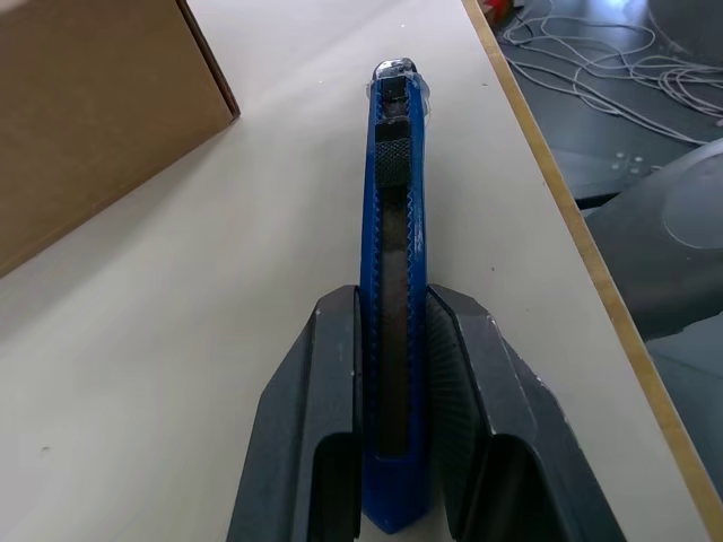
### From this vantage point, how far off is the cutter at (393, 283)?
0.097 m

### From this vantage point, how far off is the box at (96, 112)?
0.130 m

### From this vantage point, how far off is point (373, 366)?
0.087 m

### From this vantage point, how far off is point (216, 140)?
0.169 m

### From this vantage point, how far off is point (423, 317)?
0.092 m

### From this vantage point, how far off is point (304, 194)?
0.143 m

